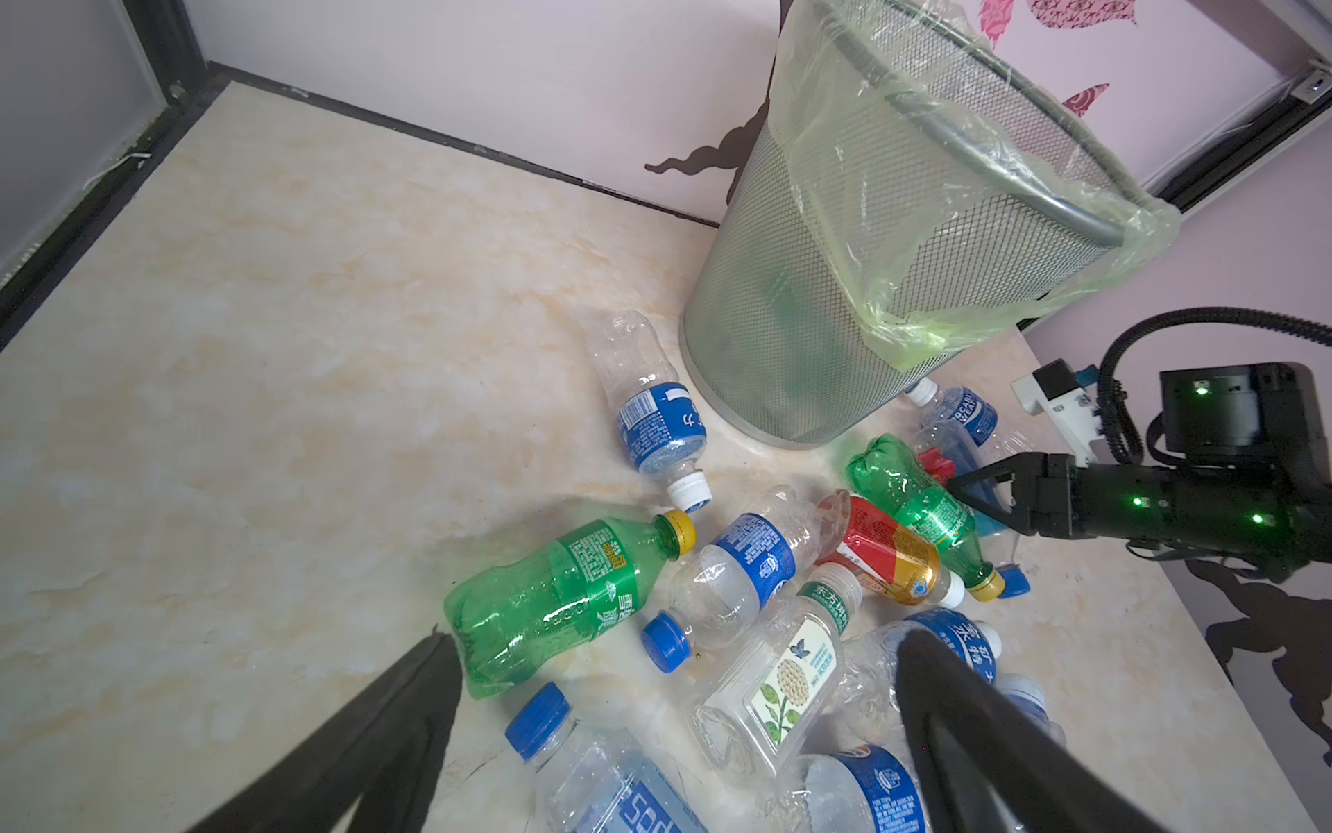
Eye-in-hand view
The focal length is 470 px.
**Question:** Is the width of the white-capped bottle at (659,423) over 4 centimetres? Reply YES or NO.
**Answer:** YES.

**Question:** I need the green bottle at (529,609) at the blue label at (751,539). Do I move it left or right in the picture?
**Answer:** Right.

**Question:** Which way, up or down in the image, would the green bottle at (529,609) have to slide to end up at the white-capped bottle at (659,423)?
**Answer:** Up.

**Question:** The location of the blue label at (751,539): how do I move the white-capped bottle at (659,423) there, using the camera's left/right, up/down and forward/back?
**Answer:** Right 6.6 centimetres, down 7.6 centimetres and back 1.8 centimetres.

